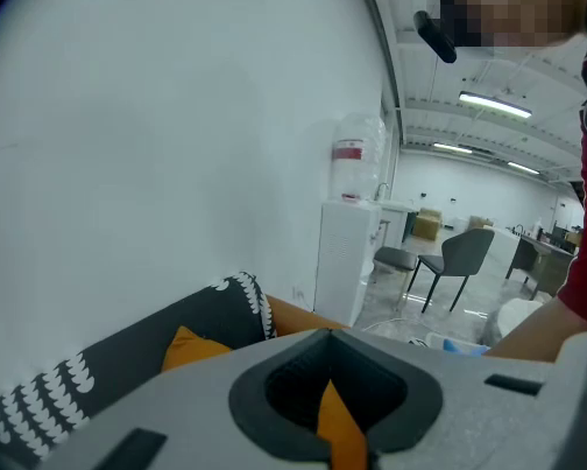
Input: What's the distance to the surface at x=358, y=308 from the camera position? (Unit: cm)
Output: Around 106.4 cm
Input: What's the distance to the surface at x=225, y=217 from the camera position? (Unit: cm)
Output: Around 47.5 cm
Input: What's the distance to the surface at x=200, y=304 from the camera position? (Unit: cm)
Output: Around 40.0 cm
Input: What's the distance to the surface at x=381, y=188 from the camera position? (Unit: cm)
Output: Around 208.4 cm
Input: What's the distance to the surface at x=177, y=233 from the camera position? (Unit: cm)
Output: Around 37.4 cm
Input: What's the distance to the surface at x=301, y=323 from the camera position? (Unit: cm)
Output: Around 48.4 cm
